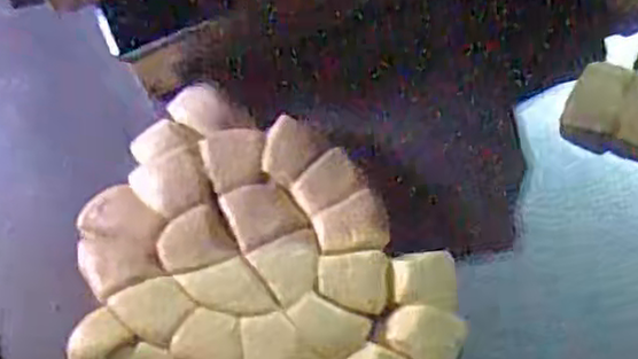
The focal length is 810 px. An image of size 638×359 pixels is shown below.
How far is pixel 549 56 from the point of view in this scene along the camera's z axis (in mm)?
650

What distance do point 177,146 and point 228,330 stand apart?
13.4 cm

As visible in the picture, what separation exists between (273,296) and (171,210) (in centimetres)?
9.0

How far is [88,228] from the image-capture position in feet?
1.787

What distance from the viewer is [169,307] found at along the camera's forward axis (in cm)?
51.0

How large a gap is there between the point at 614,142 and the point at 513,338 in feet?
0.515

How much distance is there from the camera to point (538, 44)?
0.647 meters

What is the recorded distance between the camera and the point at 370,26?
58.3 centimetres

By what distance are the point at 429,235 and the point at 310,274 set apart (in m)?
0.083

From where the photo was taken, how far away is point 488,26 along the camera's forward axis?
634mm

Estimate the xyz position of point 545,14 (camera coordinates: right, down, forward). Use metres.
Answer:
(0.182, -0.133, 0.645)

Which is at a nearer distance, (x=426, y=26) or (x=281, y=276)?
(x=281, y=276)

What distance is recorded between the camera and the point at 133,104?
1.878ft

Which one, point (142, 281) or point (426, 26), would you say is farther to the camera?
point (426, 26)

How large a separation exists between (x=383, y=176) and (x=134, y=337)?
18.8 cm

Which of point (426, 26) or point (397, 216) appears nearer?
point (397, 216)

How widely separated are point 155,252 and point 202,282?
0.038 metres

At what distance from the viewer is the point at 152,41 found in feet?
1.755

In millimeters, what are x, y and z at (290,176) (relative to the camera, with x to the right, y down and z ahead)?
(-18, -2, 538)

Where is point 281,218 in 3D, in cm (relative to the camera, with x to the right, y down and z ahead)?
(-2.4, 2.6, 52.8)

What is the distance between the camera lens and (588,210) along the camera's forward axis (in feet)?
1.776
